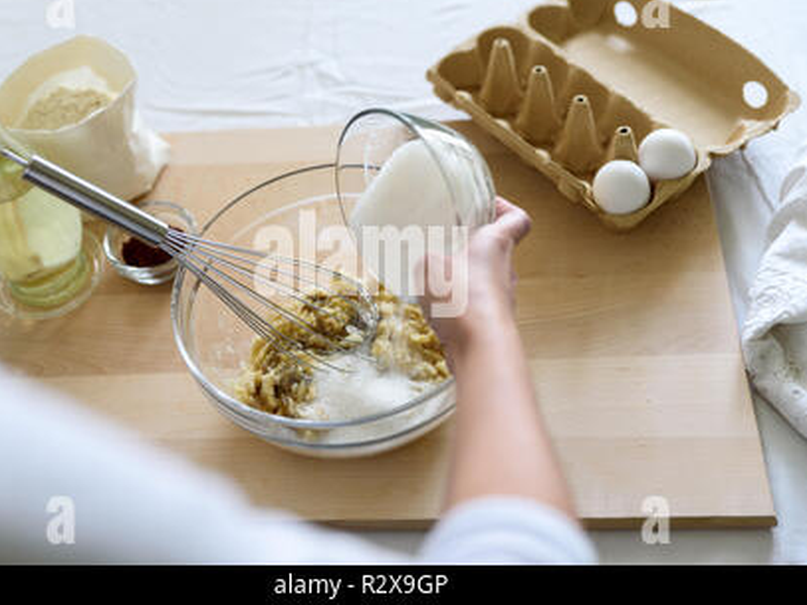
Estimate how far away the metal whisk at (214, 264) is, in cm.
73.8
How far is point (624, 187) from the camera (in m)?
0.799
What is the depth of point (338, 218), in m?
0.767
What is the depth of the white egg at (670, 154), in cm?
80.4
